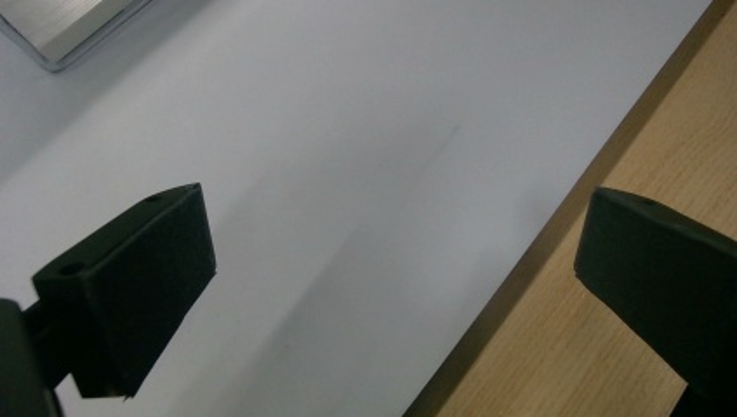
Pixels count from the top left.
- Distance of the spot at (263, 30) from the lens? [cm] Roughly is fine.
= 19
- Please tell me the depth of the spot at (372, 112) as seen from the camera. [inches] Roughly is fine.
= 6
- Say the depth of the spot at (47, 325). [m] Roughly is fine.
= 0.06
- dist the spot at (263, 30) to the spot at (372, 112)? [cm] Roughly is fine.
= 8
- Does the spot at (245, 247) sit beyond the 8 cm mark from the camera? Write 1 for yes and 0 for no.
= 1
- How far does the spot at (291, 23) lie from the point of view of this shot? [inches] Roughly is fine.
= 7
